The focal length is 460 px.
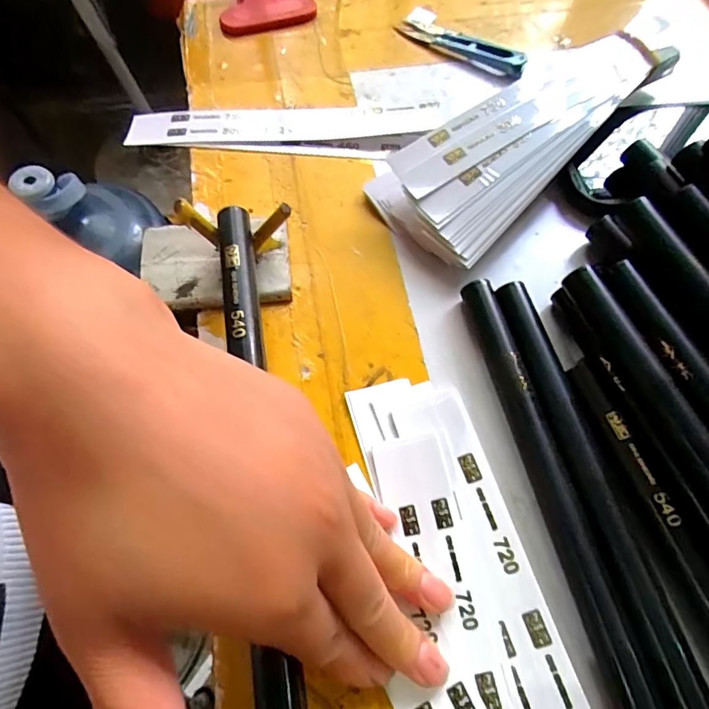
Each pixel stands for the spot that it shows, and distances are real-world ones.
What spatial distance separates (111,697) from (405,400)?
0.154 meters

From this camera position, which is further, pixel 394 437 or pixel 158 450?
pixel 394 437

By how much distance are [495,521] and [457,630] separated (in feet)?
0.148

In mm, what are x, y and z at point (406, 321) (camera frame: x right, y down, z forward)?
(28, -17, 245)

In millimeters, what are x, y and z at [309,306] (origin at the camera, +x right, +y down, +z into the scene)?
(-24, -26, 250)

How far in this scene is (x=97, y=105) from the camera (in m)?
1.140

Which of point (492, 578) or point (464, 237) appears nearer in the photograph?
point (492, 578)

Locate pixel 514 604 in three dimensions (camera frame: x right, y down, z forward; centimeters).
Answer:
(6.4, 10.0, 18.5)

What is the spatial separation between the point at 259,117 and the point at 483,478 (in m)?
0.261

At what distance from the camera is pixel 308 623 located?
131 mm

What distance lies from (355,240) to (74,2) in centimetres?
108.1

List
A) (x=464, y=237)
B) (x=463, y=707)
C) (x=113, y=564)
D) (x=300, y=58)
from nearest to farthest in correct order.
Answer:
(x=113, y=564), (x=463, y=707), (x=464, y=237), (x=300, y=58)

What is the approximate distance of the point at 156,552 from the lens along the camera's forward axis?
110 millimetres

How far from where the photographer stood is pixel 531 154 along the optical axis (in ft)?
0.847

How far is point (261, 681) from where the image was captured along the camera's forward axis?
0.158m

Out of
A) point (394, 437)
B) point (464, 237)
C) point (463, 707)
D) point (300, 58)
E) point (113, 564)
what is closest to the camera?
point (113, 564)

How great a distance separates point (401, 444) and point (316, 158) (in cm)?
19.2

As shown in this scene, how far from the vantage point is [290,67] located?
33.2cm

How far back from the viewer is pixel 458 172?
25.2cm

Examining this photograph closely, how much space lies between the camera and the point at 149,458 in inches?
4.38

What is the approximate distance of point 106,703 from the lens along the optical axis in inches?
4.31

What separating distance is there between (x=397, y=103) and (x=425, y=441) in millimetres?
231

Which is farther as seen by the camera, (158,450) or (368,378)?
(368,378)
